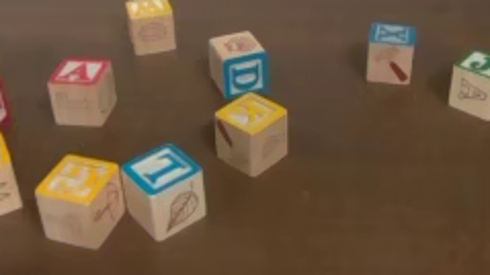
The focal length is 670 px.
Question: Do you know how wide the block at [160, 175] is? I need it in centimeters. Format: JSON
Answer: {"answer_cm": 4.2}

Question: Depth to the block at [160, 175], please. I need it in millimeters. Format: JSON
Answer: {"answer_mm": 330}

